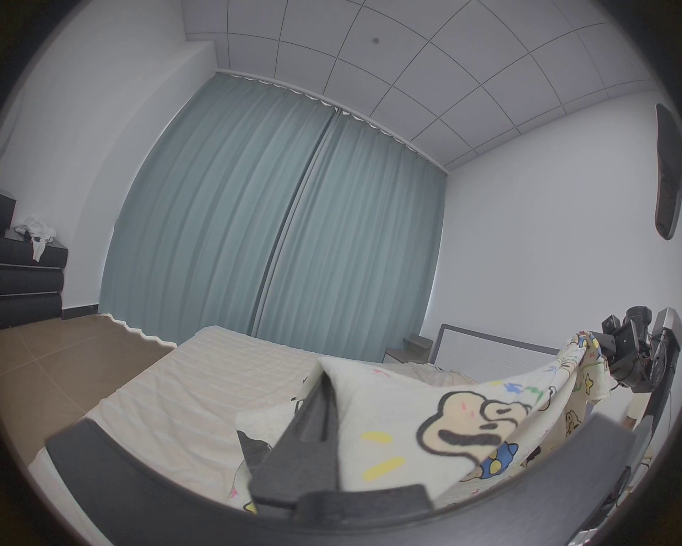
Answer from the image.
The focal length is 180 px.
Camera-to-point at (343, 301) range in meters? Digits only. 1.64
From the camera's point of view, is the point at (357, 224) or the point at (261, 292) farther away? point at (357, 224)
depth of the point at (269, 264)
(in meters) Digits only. 1.45
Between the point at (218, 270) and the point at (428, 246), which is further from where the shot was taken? point at (428, 246)
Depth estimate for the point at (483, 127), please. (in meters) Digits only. 1.31
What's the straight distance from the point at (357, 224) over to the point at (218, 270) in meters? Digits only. 1.28
